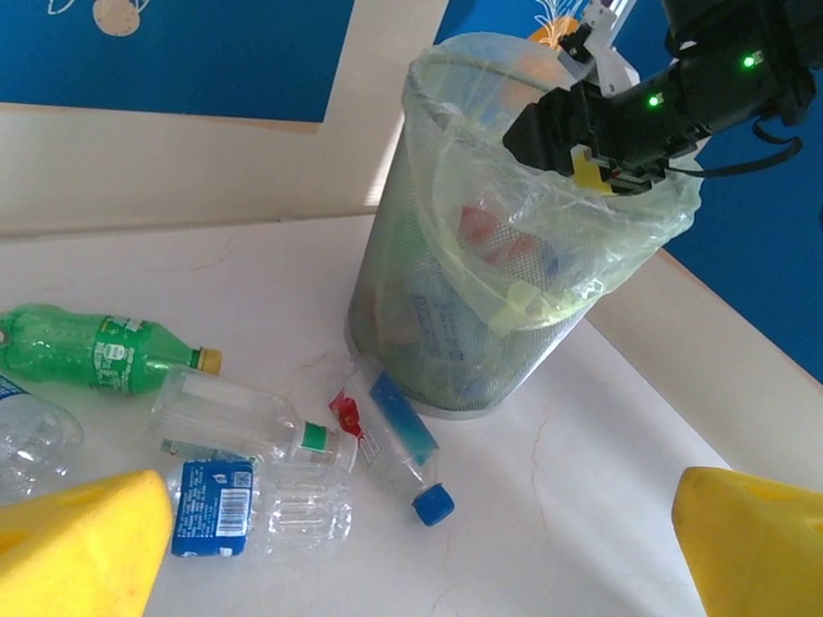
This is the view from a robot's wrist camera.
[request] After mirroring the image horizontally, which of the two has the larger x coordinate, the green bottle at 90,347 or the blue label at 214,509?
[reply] the green bottle
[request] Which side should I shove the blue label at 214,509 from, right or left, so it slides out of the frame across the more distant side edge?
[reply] left
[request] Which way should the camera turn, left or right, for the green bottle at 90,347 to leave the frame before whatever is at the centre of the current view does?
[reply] right
